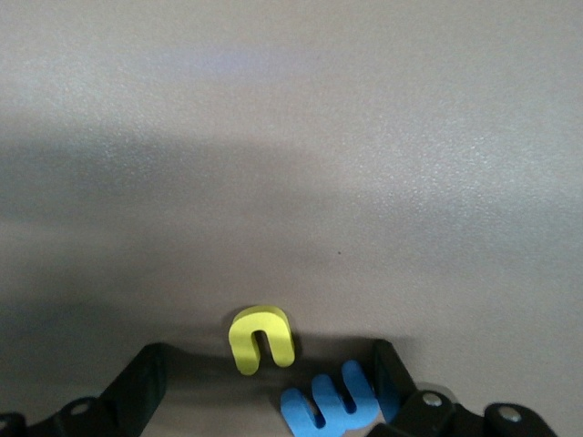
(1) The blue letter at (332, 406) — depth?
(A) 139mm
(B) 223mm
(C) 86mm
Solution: (A) 139mm
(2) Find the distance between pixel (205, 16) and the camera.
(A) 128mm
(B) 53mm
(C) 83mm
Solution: (A) 128mm
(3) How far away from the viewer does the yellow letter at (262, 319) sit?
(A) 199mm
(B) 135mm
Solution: (B) 135mm
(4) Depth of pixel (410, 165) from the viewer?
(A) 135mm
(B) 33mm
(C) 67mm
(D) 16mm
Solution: (A) 135mm
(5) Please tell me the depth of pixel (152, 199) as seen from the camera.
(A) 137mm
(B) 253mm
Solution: (A) 137mm
